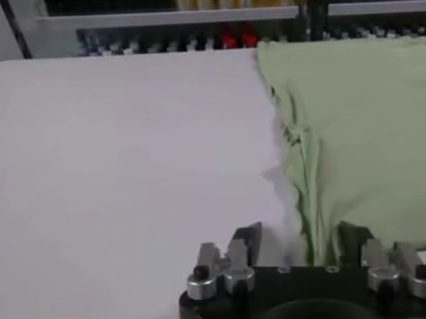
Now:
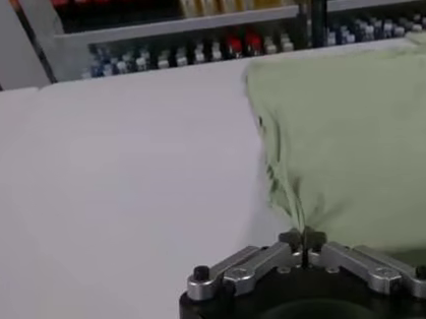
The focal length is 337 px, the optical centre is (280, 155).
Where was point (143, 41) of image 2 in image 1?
[134, 31]
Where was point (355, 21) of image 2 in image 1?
[357, 29]
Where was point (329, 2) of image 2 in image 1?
[331, 6]
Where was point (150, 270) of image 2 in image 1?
[42, 306]
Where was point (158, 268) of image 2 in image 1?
[53, 304]
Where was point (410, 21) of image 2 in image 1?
[414, 33]
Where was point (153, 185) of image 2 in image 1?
[82, 188]
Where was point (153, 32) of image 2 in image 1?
[142, 21]
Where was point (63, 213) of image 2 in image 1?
out of view
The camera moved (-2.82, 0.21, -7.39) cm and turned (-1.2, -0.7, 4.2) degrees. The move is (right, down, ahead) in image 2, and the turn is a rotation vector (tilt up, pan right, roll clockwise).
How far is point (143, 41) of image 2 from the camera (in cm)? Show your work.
Match in image 1: (134, 31)
Lens distortion: small
With the camera's turn undone = (134, 31) rotated by (1.2, 0.7, -4.2) degrees = (129, 35)
Parallax in x = 129 - 143 = -14 px
Pixels from centre = 129 - 280 = -151 px
Depth = (focal length * move right - pixels from centre * move ahead) / parallax = (337 * (-2.82) - (-151) * (-7.39)) / (-14) = (-950.34 - 1115.89) / (-14) = -2066.23 / (-14) = 147.6 cm
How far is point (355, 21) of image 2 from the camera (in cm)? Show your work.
Match in image 1: (357, 29)
Lens distortion: small
With the camera's turn undone = (357, 29) rotated by (1.2, 0.7, -4.2) degrees = (352, 15)
Parallax in y = 15 - 21 = -6 px, too small to triangulate
Depth by eye ~ 149.5 cm
